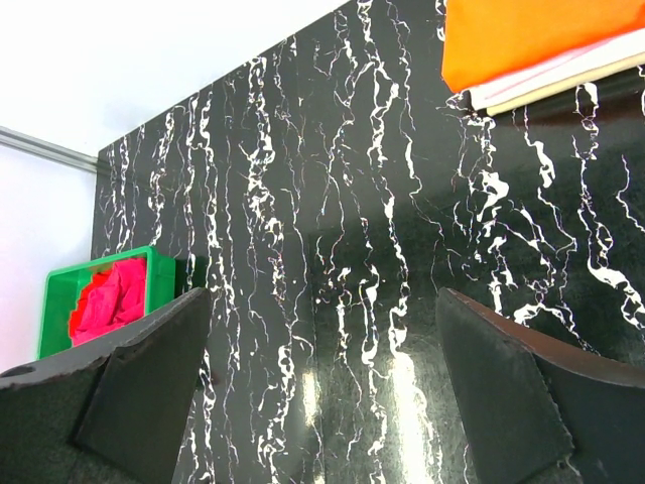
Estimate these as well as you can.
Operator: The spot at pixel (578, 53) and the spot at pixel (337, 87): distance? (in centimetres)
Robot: 31.3 centimetres
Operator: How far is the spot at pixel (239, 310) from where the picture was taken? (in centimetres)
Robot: 60.5 centimetres
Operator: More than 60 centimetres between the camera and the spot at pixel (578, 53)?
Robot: no
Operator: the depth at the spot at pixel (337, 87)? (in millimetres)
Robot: 580 millimetres
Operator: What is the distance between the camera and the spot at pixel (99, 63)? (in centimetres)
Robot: 67.7 centimetres
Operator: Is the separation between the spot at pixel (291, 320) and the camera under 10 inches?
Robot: no
